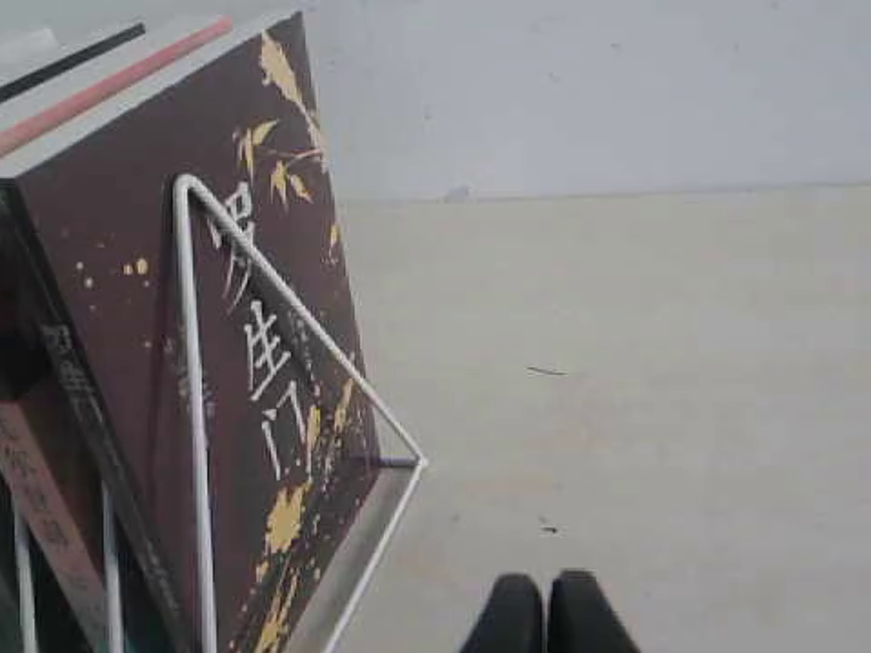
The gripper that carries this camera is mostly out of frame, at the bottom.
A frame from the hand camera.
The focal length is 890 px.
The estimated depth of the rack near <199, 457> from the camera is 260 mm.
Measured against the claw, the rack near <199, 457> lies left.
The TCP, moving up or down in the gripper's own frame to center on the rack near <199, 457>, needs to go 35 mm down.
